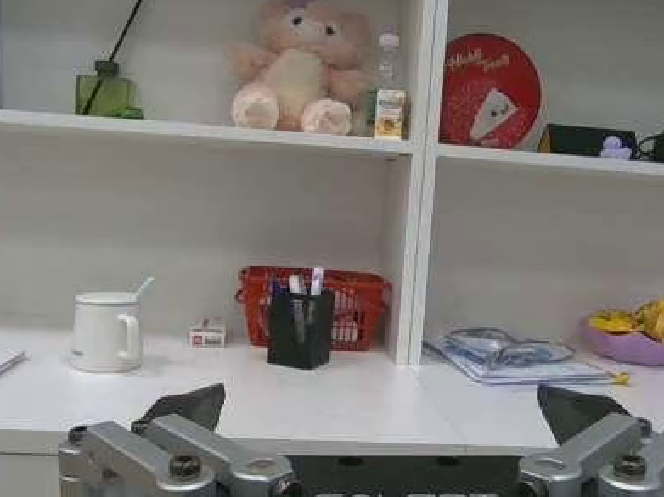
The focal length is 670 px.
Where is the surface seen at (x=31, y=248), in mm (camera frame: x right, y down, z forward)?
(-545, 0, 1215)

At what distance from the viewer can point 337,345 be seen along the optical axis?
1100 mm

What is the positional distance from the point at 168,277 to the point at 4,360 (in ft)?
1.31

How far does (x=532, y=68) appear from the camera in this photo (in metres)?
1.18

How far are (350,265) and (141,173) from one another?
1.377 feet

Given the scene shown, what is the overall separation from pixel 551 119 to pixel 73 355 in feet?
3.07

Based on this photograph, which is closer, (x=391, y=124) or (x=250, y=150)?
(x=391, y=124)

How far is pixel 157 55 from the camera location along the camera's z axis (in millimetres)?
1205

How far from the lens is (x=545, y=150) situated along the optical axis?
3.882 feet

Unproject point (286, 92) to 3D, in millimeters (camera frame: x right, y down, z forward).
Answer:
(-75, -256, 1091)

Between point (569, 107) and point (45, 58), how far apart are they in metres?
0.97

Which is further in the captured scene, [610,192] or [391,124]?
[610,192]

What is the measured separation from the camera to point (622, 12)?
1252 mm

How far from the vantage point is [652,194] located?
1285 millimetres

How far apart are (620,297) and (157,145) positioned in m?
0.94

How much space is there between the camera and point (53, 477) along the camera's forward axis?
673 millimetres

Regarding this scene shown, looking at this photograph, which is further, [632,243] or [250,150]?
[632,243]

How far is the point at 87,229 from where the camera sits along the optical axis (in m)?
1.22

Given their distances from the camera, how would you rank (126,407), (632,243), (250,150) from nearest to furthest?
1. (126,407)
2. (250,150)
3. (632,243)

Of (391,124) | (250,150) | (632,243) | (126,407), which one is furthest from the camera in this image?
(632,243)

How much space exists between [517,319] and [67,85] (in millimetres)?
946

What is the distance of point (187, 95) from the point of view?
121.5cm

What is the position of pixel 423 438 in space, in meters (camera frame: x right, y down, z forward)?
(0.099, 0.206, 0.716)
